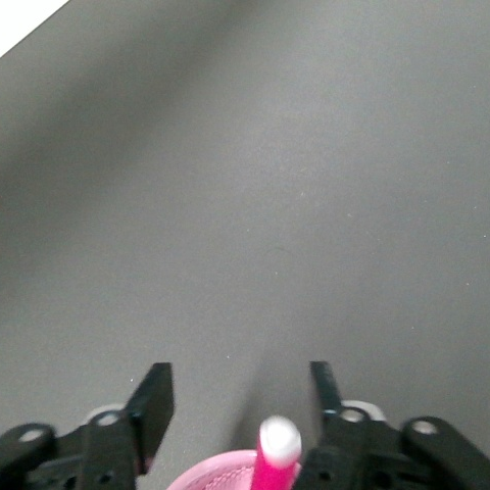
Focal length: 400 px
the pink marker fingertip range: 0.9 in
